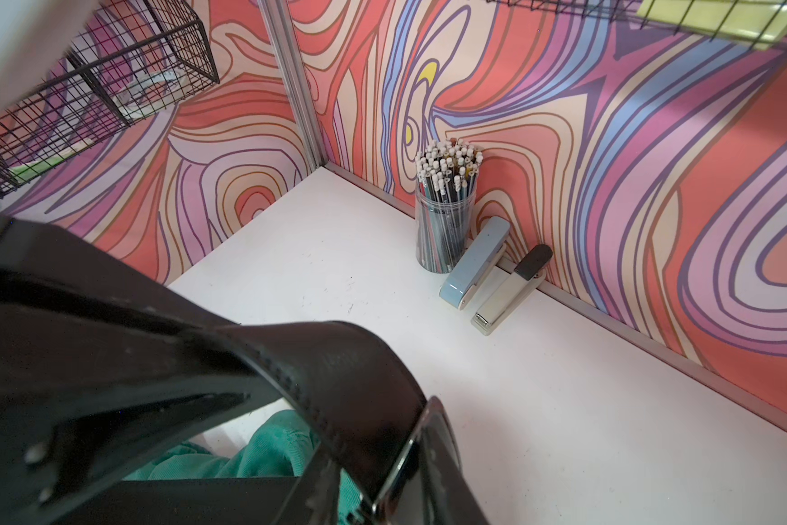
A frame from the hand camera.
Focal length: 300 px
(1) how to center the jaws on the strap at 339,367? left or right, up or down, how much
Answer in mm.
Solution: 14 mm to the left and 21 mm up, roughly.
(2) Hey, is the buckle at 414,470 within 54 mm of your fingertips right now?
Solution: Yes
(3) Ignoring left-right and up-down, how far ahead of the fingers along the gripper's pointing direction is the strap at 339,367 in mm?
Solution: 9 mm along the approach axis.
